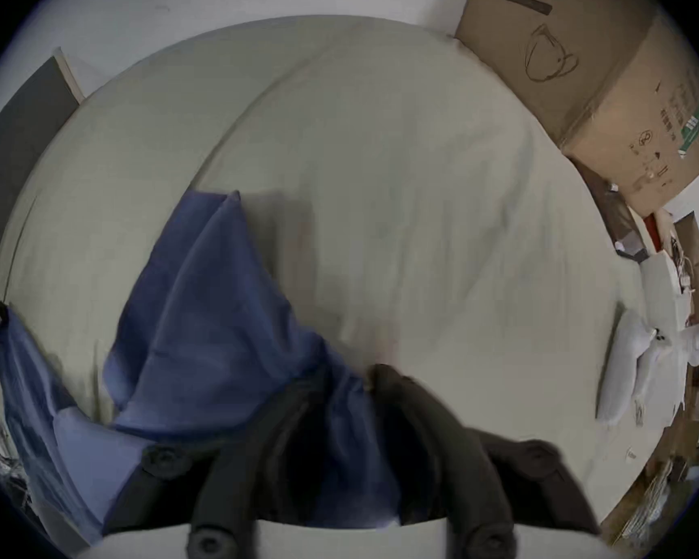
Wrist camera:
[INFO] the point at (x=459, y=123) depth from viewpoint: 6.5 inches.
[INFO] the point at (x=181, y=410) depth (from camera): 3.4 inches.
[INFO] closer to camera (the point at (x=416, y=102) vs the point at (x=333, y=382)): The point at (x=333, y=382).
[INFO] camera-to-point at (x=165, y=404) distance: 3.4 inches.
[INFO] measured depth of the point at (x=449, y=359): 4.0 inches.
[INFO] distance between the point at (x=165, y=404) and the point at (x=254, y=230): 4.3 inches.
